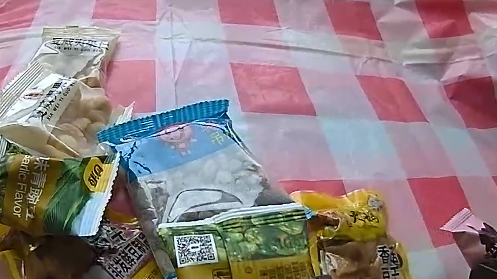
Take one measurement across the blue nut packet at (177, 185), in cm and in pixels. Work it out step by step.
Real size: about 6.6 cm
Endpoints: (134, 207), (249, 151)
Size in the image = sqrt((249 - 134)^2 + (207 - 151)^2) = 128 px
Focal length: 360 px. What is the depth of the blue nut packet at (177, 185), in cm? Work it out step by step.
Depth = focal length * real size / size in the image = 360 * 6.6 / 128 = 18.6 cm
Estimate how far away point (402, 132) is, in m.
0.271
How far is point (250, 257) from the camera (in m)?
0.111
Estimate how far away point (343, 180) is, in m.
0.227
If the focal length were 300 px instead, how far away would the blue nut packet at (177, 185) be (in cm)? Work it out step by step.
Depth = focal length * real size / size in the image = 300 * 6.6 / 128 = 15.5 cm
